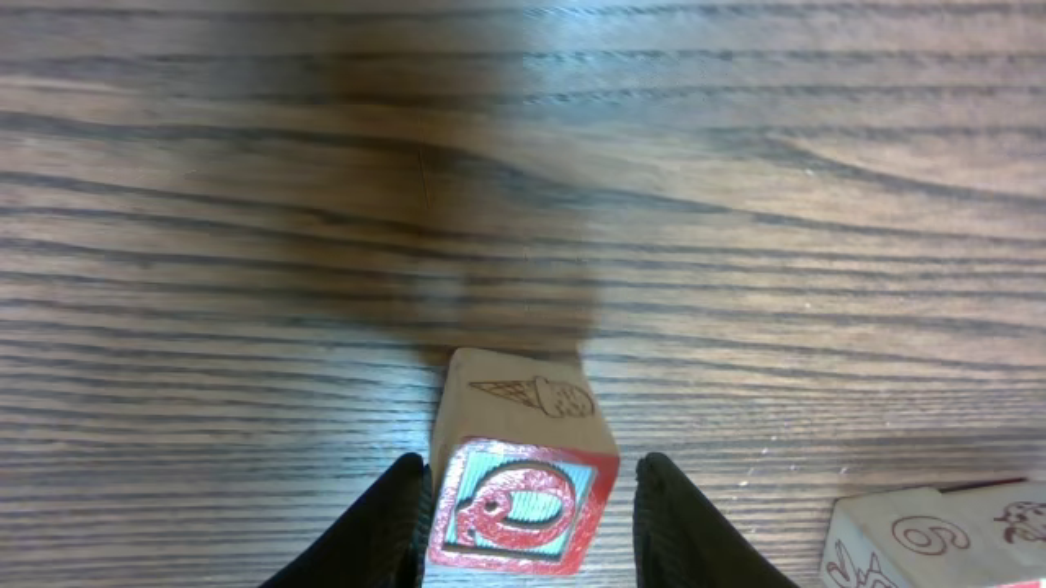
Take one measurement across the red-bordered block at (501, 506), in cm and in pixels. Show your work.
Physical size ≈ 2.8 cm
Endpoints: (438, 498), (600, 519)
Size in the image = sqrt((600 - 438)^2 + (519 - 498)^2) = 163 px
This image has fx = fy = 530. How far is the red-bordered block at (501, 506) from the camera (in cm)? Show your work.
Depth = focal length * physical size / size in the image = 530 * 2.8 / 163 = 9.1 cm
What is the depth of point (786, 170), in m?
0.107
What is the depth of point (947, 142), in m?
0.109
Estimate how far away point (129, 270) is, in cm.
9.8
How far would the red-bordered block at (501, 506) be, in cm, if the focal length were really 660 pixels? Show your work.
Depth = focal length * physical size / size in the image = 660 * 2.8 / 163 = 11.3 cm
